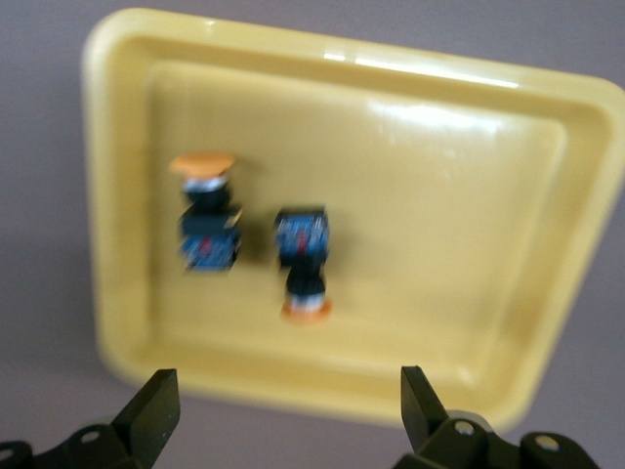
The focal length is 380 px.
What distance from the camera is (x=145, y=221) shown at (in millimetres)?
284

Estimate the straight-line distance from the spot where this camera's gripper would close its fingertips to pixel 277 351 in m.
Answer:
0.159

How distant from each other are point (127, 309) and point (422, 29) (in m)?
0.289

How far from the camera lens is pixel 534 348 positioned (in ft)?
0.906

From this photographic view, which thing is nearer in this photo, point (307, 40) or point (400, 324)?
point (307, 40)

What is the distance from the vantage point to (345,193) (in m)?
0.272

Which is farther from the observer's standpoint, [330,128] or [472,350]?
[472,350]

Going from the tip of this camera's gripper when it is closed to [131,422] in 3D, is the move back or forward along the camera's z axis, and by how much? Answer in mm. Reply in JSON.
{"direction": "back", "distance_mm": 51}

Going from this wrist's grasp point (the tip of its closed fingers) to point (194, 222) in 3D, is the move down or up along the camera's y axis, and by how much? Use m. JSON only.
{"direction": "up", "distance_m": 0.069}

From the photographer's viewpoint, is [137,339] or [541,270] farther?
[137,339]

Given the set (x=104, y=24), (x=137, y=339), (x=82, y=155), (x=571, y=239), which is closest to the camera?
(x=104, y=24)

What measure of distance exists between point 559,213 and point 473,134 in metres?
0.081

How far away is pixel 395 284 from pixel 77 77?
10.58 inches

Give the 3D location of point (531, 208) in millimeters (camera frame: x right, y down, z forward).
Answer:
(154, -20, 267)

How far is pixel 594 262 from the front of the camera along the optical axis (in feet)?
0.906

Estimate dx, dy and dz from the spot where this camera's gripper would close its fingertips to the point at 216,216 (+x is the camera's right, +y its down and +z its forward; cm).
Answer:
(-5.6, -7.3, 9.1)

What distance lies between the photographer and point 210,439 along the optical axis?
13.72 inches

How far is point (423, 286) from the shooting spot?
292 mm

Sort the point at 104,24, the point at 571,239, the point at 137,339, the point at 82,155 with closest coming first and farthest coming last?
1. the point at 104,24
2. the point at 571,239
3. the point at 82,155
4. the point at 137,339

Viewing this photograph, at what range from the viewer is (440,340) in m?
0.306

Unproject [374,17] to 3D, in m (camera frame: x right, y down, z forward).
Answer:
(0.037, -0.136, 0.233)

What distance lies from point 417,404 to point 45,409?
0.377m

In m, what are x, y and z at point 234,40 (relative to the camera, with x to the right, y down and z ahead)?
(-0.047, -0.115, 0.221)

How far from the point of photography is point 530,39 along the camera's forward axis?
0.232 metres

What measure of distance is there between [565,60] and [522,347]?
199mm

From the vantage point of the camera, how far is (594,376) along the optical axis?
0.307m

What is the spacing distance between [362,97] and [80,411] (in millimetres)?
369
